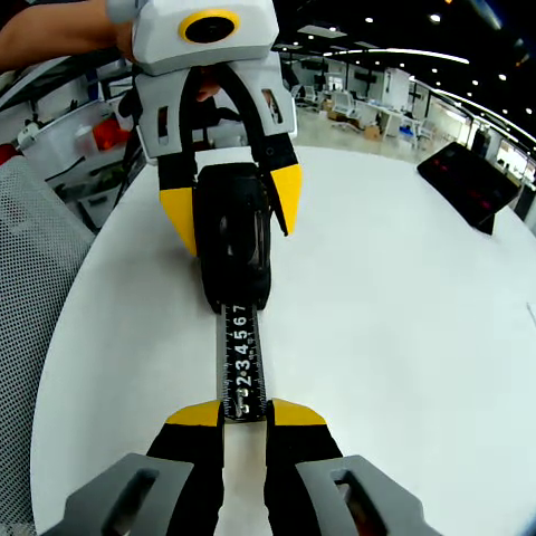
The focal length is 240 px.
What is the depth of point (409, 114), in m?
2.733
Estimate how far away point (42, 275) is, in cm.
17.7
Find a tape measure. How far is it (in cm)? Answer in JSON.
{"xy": [245, 385], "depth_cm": 12.1}
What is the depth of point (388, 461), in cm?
9.2
